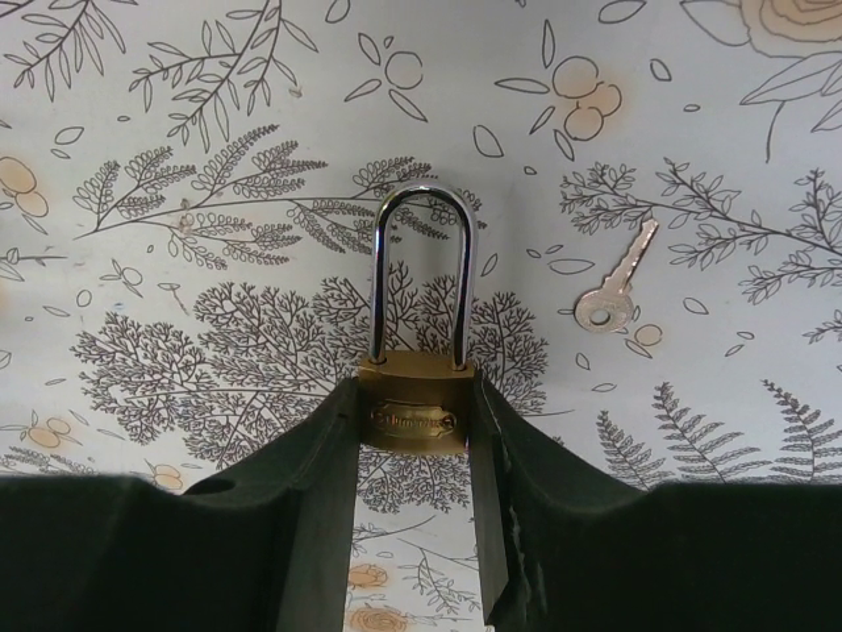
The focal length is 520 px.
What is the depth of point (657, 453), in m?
0.168
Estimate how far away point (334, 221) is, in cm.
13.3
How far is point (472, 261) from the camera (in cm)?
13.0
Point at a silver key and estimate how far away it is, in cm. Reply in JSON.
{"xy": [603, 310], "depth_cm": 14.0}
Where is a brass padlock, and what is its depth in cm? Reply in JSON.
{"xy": [416, 394], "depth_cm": 13.4}
